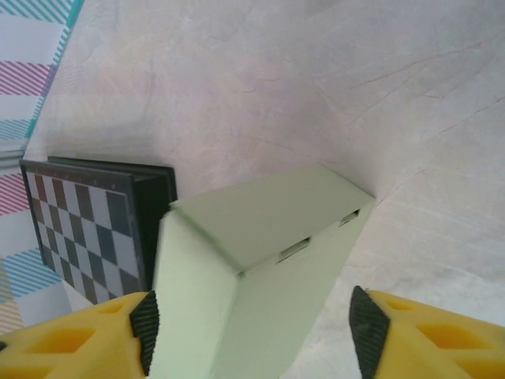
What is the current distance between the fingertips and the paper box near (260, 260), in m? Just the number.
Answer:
0.015
